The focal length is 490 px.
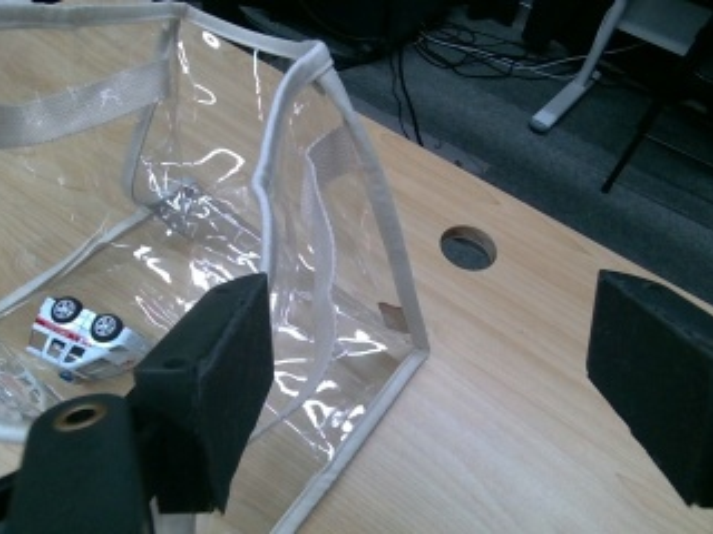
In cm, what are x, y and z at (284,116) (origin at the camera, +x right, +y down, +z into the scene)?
(-2.7, -5.7, 18.4)

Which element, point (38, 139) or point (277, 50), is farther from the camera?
point (277, 50)

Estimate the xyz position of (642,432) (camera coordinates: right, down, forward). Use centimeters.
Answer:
(4.8, 2.8, 7.8)

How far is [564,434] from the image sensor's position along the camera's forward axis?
1.039ft

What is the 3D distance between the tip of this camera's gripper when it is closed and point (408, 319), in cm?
19.7

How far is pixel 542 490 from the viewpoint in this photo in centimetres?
29.3

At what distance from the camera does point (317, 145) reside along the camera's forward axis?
0.221 meters

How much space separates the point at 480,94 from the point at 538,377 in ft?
5.019

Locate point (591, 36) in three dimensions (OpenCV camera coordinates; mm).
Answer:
(899, -882, 1782)

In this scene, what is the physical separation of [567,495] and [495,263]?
181 millimetres

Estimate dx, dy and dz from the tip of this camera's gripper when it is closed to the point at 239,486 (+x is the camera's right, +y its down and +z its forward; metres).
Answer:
(-0.083, 0.120, 0.171)

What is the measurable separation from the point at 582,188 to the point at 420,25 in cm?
85.9

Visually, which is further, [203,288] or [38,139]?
[203,288]

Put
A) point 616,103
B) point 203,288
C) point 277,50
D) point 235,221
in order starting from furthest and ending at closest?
point 616,103 > point 235,221 > point 203,288 > point 277,50

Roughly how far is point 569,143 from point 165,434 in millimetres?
1719

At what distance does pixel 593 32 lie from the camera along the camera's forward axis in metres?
1.767

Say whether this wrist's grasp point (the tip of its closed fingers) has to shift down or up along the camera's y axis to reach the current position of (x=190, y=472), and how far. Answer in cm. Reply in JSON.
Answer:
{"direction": "down", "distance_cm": 2.2}

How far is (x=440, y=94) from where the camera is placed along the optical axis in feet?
5.414

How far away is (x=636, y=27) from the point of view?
5.004 ft

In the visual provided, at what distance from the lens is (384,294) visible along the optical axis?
302 mm

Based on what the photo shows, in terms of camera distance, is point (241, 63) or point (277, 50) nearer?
point (277, 50)

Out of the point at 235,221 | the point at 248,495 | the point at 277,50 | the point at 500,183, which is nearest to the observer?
the point at 248,495

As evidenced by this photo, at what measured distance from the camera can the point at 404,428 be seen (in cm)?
31.1

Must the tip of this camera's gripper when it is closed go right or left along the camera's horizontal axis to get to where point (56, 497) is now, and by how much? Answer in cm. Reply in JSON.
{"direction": "left", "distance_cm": 4.7}

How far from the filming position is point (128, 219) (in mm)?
385

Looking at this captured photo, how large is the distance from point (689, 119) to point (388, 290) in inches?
78.42

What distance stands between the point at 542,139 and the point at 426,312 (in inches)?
55.09
